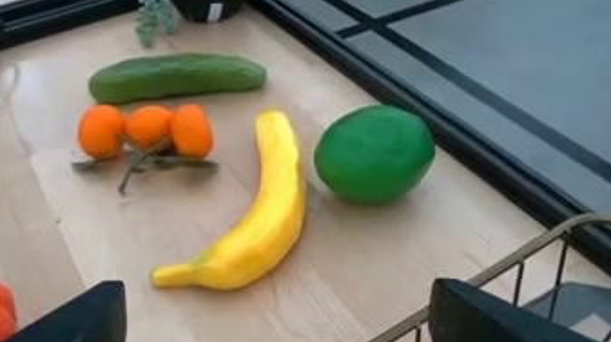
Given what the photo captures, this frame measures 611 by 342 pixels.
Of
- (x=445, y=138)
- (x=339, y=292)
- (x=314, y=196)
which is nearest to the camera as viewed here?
(x=339, y=292)

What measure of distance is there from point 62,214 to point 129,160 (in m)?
0.07

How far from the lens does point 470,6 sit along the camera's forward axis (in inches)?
100.28

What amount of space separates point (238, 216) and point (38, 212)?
0.508 feet

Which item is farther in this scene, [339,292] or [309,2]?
[309,2]

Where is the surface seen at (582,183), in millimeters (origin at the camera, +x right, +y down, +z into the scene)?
(758, 39, 1741)

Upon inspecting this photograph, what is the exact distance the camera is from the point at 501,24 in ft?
7.97

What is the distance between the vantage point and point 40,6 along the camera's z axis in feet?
2.16

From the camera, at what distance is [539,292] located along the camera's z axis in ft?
1.27

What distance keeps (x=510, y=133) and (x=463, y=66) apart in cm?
39.1

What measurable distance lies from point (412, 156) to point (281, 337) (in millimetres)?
152

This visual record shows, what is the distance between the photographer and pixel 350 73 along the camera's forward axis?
0.57 m

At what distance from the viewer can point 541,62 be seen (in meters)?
2.23

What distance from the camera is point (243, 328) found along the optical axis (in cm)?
35.8

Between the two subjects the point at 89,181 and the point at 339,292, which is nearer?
the point at 339,292

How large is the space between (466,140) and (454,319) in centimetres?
39.0

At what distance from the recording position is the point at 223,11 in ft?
2.13

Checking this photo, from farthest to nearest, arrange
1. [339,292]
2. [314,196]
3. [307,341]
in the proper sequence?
[314,196] → [339,292] → [307,341]

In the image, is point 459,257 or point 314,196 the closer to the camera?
point 459,257

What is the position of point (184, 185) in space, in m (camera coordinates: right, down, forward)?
(-0.097, 0.012, 0.454)

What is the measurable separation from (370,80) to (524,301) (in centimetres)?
24.6

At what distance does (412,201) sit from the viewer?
44.6cm

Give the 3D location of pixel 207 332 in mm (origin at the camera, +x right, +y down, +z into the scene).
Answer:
(-61, 100, 354)
